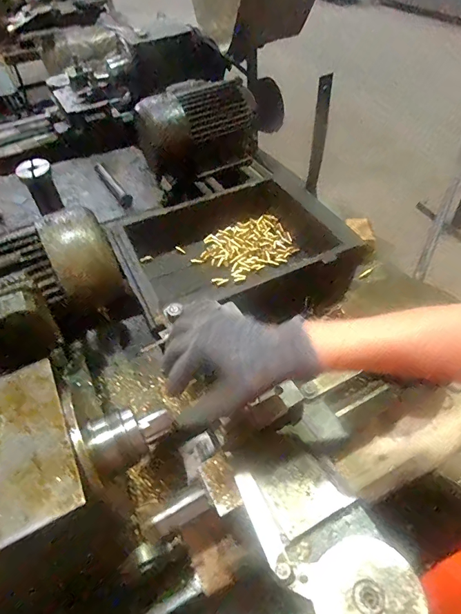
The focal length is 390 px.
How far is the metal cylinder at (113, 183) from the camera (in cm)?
89.3
